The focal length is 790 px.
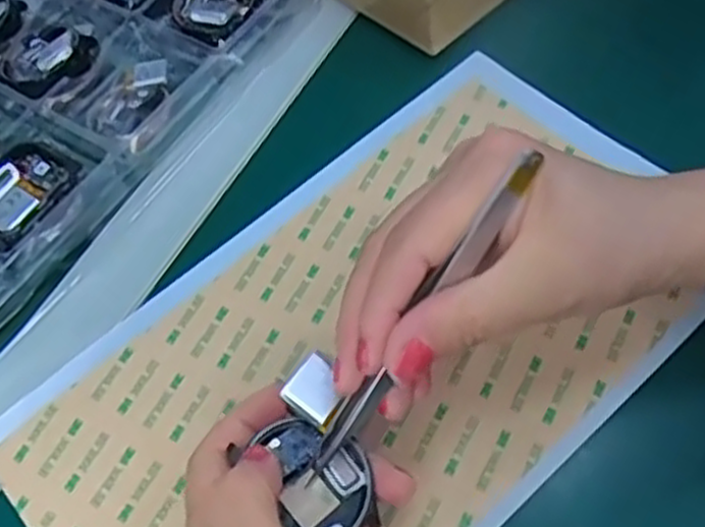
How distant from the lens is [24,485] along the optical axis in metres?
0.311

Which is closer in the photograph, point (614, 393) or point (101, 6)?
point (614, 393)

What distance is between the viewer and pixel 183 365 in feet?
1.094

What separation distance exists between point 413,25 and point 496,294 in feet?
0.660

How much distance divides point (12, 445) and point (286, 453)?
0.128 metres

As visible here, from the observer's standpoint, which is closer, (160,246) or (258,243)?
(258,243)

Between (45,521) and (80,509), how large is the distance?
0.047 ft

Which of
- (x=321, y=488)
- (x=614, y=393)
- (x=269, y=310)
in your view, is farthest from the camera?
(x=269, y=310)

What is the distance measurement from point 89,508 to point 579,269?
205 mm

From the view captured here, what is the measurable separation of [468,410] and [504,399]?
0.050 ft

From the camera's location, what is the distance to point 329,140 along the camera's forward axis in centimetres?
46.5

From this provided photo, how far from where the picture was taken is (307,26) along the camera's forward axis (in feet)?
1.384

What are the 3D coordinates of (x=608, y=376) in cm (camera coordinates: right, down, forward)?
(10.1, 4.5, 31.3)

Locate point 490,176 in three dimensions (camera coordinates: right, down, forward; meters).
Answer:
(0.041, -0.026, 0.234)

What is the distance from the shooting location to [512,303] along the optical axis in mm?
237

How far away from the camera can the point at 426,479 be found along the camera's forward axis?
0.981 ft

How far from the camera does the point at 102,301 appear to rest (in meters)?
0.391

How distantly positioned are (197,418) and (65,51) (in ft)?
0.678

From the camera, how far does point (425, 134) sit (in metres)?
0.383

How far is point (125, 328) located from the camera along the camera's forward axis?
340mm

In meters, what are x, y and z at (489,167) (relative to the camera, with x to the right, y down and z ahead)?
(0.041, -0.029, 0.235)

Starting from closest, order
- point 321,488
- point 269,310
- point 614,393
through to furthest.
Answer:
point 321,488, point 614,393, point 269,310
